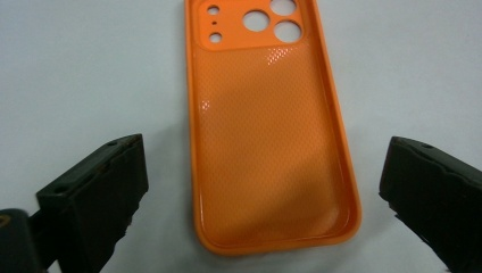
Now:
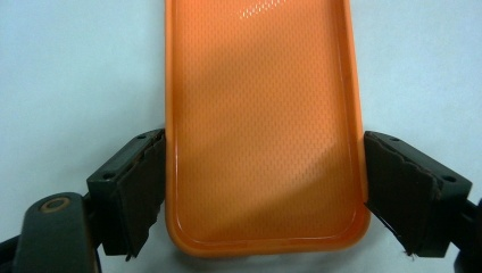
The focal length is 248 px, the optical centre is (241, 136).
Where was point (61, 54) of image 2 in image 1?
[98, 88]
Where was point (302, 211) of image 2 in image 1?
[300, 214]
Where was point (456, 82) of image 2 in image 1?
[418, 108]
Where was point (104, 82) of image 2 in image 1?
[133, 111]
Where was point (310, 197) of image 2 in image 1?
[306, 202]
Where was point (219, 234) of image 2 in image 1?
[231, 236]
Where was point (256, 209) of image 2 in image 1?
[261, 213]
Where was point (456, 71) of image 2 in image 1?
[417, 99]
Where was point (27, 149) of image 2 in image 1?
[67, 167]
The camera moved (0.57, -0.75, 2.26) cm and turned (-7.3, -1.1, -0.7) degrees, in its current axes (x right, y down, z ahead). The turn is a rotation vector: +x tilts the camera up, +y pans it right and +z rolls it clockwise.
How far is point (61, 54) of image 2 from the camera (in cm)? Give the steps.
Match in image 1: (98, 88)
Lens distortion: small
Without the rotation = (98, 88) rotated by (7.3, 1.1, 0.7) degrees = (100, 53)
Parallax in x = 100 - 61 = 39 px
Pixels from centre = 100 - 241 = -141 px
Depth = (focal length × move right - pixels from centre × move ahead) / parallax = (248 × 0.57 - (-141) × 2.26) / 39 = (141.36 - (-318.66)) / 39 = 460.02 / 39 = 11.8 cm
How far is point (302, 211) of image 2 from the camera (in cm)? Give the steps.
Match in image 1: (300, 214)
Lens distortion: small
Without the rotation = (300, 214) rotated by (7.3, 1.1, 0.7) degrees = (302, 181)
Parallax in y = 181 - 211 = -30 px
Pixels from centre = 181 - 136 = 45 px
Depth = (focal length × move down - pixels from centre × move ahead) / parallax = (248 × (-0.75) - 45 × 2.26) / (-30) = (-186 - 101.7) / (-30) = -287.7 / (-30) = 9.6 cm
